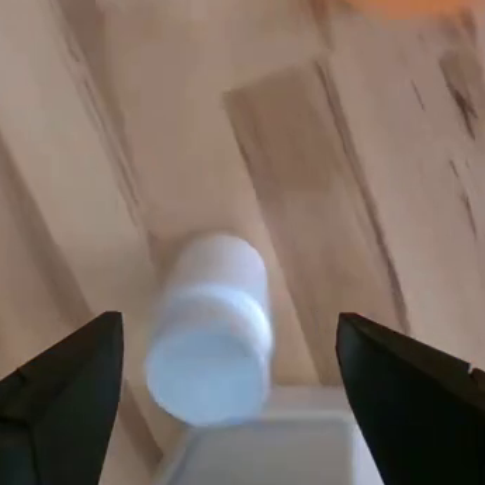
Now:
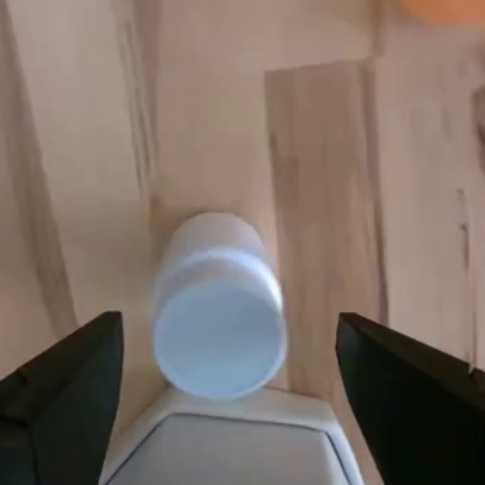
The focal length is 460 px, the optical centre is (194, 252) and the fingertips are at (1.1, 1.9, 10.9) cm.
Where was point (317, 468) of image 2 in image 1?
[340, 462]
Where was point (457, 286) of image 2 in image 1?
[471, 260]
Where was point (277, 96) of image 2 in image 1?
[240, 111]
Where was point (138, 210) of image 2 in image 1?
[138, 246]
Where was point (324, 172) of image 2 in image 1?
[303, 173]
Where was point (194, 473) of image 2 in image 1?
[224, 481]
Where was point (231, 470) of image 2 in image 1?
[257, 474]
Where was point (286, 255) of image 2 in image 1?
[284, 259]
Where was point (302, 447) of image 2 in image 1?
[327, 441]
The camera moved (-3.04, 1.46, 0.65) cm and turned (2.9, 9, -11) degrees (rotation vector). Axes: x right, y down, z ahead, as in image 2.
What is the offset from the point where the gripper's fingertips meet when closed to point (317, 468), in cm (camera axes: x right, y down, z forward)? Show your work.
Same point in image 1: (340, 462)
Lens distortion: small
Corrected for the turn = (340, 462) rotated by (-2.9, -9, 11) degrees = (223, 501)
Disparity in x = 223 - 317 = -94 px
Pixels from centre = 223 - 194 = 29 px
Depth = (focal length * move right - pixels from centre * move ahead) / disparity = (460 * (-3.04) - 29 * 0.65) / (-94) = (-1398.4 - 18.85) / (-94) = -1417.25 / (-94) = 15.1 cm
Right of the camera = (x - centre x) * depth / focal length = (317 - 194) * 15.1 / 460 = 4.0 cm
Down from the camera = (y - centre y) * depth / focal length = (468 - 252) * 15.1 / 460 = 7.1 cm
Offset = (right, down, depth) - fingertips = (4.0, 7.1, 15.1) - (1.1, 1.9, 10.9) = (2.9, 5.2, 4.2) cm
Would closing now pinch that exact spot? no
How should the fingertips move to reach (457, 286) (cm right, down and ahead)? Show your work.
Same point in image 1: (471, 260)
Lens distortion: small
Corrected for the turn = (471, 260) rotated by (-2.9, -9, 11) degrees = (374, 324)
Disparity in x = 374 - 457 = -83 px
Pixels from centre = 374 - 194 = 180 px
Depth = (focal length * move right - pixels from centre * move ahead) / disparity = (460 * (-3.04) - 180 * 0.65) / (-83) = (-1398.4 - 117) / (-83) = -1515.4 / (-83) = 18.3 cm
Right of the camera = (x - centre x) * depth / focal length = (457 - 194) * 18.3 / 460 = 10.5 cm
Down from the camera = (y - centre y) * depth / focal length = (286 - 252) * 18.3 / 460 = 1.4 cm
Offset = (right, down, depth) - fingertips = (10.5, 1.4, 18.3) - (1.1, 1.9, 10.9) = (9.4, -0.5, 7.4) cm
Would closing now pinch that exact spot? no
